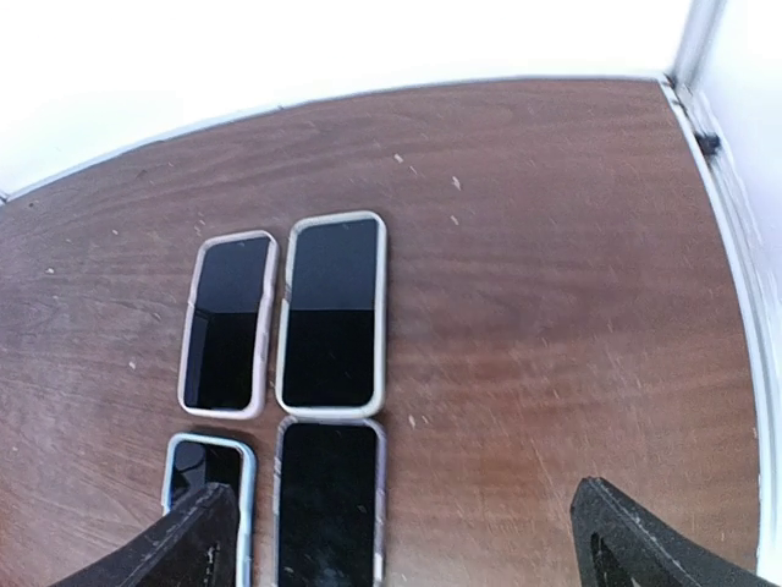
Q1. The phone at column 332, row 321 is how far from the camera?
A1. ~28.9cm

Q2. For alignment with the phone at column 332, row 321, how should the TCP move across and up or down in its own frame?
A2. left 4.7cm, down 4.8cm

